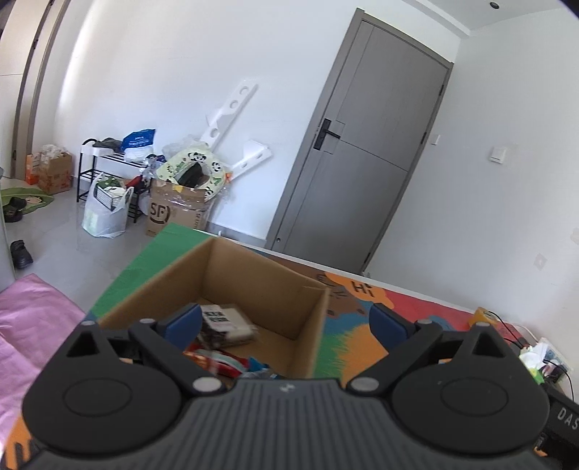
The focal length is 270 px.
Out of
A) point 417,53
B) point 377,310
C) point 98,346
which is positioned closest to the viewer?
point 98,346

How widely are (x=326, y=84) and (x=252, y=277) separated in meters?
1.721

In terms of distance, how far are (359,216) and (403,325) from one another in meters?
1.981

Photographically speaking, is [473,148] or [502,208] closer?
[502,208]

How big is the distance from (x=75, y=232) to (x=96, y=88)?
1.172m

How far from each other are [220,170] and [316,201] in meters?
0.760

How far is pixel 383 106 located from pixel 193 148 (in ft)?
4.321

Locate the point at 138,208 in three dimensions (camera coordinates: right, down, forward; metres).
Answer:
(-1.102, -0.259, 1.793)

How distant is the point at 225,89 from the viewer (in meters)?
1.584

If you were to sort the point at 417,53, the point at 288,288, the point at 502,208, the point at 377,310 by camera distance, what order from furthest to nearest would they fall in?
1. the point at 417,53
2. the point at 502,208
3. the point at 288,288
4. the point at 377,310

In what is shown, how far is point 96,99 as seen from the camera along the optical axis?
151.9cm

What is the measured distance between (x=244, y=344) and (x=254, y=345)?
0.045 ft

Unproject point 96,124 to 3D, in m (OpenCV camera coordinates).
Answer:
(-1.517, -0.942, 1.607)

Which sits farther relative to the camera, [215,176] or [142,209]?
[142,209]

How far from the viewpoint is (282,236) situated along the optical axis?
2058 millimetres

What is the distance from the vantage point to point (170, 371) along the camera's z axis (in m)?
0.064

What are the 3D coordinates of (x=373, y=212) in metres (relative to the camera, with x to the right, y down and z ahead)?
(0.673, -0.233, 1.994)

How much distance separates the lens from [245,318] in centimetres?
30.7

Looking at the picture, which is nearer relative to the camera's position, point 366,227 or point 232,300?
point 232,300

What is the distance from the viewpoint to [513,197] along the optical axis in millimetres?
883

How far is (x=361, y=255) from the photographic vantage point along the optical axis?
2150mm

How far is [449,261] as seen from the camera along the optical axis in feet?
4.082

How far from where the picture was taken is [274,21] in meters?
1.382
